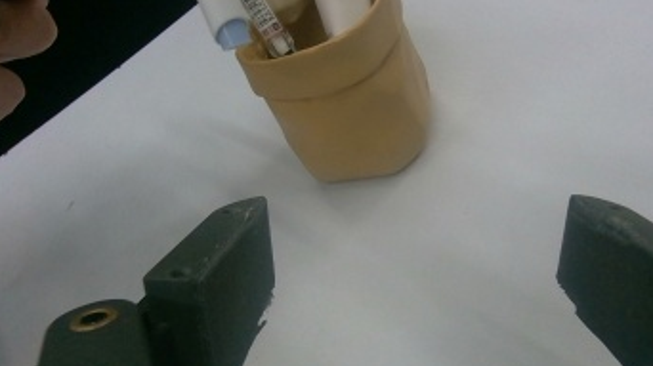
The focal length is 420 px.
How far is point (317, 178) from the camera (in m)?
0.211
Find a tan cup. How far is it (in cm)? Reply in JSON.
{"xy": [344, 90], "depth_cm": 16.1}
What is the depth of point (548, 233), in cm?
16.3
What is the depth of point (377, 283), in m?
0.174
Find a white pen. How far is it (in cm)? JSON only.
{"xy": [338, 16], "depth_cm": 17.1}
